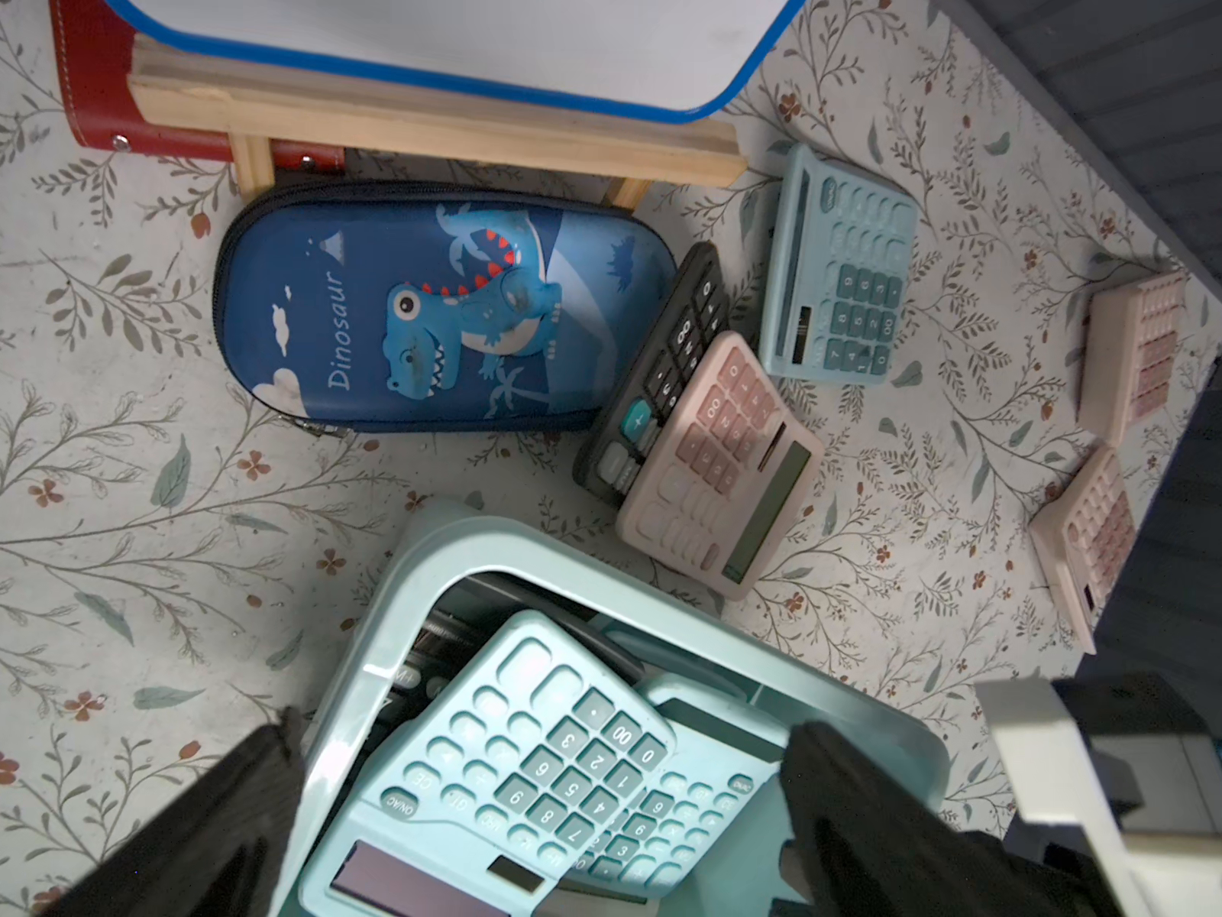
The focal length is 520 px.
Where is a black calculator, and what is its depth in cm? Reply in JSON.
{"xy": [667, 372], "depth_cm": 24.2}
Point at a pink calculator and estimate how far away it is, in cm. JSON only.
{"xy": [722, 468], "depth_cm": 30.1}
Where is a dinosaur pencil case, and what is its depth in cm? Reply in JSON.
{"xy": [437, 309], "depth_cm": 23.9}
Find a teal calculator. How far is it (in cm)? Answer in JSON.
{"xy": [833, 271], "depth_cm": 32.5}
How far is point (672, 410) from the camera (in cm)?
27.0
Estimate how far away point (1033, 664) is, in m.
0.512
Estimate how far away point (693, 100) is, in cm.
20.1
